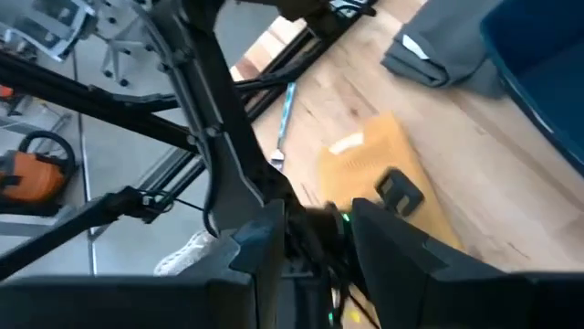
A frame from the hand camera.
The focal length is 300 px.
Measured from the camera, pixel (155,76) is 2.5 m away.
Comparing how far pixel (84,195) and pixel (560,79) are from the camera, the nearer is pixel (560,79).
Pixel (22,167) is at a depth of 2.5 m.
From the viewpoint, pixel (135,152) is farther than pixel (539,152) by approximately 2.1 m.
